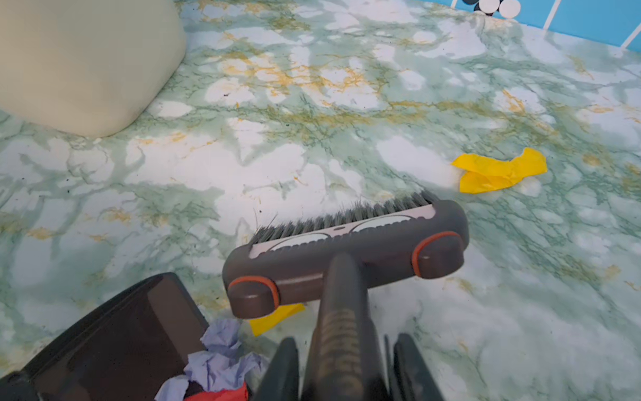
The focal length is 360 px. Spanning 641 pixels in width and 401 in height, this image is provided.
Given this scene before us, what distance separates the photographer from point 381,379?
0.09 metres

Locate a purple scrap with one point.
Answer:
[216, 361]

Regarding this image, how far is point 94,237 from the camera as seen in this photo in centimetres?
34.0

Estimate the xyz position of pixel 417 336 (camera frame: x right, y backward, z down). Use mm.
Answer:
(73, -273, 92)

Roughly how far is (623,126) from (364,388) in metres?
0.40

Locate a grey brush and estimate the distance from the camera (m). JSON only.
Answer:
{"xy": [349, 251], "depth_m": 0.177}

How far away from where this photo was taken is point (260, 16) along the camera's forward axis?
47.3cm

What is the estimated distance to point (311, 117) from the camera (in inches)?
14.98

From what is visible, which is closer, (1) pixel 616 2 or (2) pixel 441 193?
(2) pixel 441 193

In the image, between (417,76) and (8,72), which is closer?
(8,72)

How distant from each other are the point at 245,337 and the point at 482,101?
31.3cm

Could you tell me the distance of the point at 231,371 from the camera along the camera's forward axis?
0.09 m

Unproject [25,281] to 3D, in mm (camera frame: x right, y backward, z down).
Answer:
(-249, -328, 61)

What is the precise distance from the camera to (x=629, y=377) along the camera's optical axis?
24.7cm

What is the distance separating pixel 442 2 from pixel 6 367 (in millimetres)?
564

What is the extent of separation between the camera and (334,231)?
0.614 ft

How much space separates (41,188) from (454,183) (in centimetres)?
40.6

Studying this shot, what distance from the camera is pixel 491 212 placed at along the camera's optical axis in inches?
12.21

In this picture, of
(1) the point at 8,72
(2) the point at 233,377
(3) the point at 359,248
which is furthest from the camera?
(1) the point at 8,72
